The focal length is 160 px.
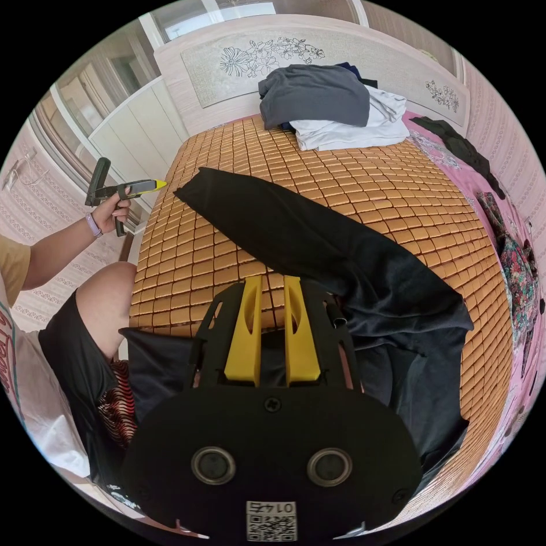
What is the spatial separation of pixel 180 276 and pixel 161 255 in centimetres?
8.8

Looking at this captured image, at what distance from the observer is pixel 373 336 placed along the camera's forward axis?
175mm

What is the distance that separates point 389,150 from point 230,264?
21.85 inches

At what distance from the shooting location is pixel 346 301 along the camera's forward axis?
189 mm

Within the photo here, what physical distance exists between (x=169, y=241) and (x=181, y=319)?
17.7 cm

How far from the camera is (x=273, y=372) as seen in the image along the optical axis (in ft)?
0.561

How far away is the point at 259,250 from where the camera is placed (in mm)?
252

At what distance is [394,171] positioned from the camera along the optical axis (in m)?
0.292

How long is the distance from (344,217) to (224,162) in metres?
0.363

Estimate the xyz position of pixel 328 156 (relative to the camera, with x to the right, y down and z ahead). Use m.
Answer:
(0.139, -0.289, 0.334)

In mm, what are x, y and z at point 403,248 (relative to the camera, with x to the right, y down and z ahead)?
(205, -39, 208)

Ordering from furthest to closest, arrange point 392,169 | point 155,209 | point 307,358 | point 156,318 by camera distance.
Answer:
point 155,209 → point 392,169 → point 156,318 → point 307,358

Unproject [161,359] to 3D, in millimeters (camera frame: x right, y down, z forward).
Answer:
(-175, 135, 200)

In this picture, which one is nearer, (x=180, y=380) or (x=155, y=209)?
(x=180, y=380)

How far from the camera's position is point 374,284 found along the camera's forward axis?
198 mm

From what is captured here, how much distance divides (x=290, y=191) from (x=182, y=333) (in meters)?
0.317

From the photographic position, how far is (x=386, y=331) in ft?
0.546

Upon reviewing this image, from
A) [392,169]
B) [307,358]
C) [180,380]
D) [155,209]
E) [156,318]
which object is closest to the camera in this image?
[307,358]

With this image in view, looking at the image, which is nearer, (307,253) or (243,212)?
(307,253)

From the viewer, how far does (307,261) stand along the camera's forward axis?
0.757ft

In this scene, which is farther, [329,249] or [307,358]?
[329,249]

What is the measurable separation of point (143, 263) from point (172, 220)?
0.392 ft

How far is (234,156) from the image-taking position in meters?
0.396
